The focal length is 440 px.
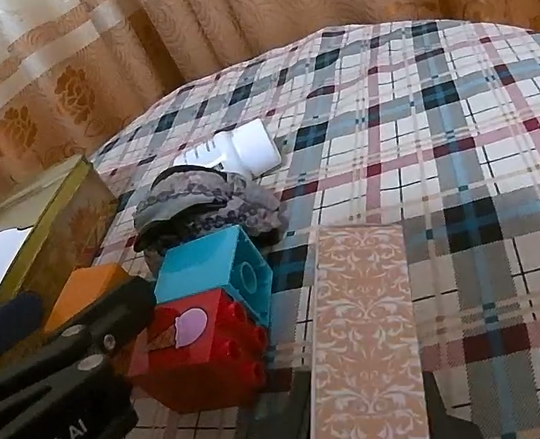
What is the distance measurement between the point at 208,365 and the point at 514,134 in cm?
16.5

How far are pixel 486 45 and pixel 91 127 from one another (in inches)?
20.45

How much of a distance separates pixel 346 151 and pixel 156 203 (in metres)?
0.11

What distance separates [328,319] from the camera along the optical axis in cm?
10.2

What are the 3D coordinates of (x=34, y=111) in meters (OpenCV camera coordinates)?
(-0.413, -0.192, 0.655)

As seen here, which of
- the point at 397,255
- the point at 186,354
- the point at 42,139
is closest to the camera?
the point at 397,255

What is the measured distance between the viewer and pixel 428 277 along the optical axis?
0.483 feet

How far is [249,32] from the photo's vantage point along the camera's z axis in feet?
1.48

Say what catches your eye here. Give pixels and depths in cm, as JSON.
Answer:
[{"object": "long pink patterned box", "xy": [366, 359], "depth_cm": 9.2}, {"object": "orange block", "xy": [84, 292], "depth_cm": 18.5}, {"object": "teal block", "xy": [215, 267], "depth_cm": 16.3}, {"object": "red block", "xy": [201, 351], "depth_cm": 13.6}]

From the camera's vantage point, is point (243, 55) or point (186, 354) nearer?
point (186, 354)

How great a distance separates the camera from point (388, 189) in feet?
0.64

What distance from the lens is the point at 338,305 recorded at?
0.10 metres

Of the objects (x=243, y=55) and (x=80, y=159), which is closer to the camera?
(x=80, y=159)

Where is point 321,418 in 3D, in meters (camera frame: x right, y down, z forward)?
(0.010, 0.041, 0.084)

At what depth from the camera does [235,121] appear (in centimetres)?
34.1

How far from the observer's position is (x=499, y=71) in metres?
0.22

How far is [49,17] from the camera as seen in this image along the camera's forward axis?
1.688 feet

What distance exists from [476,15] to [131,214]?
1.264ft
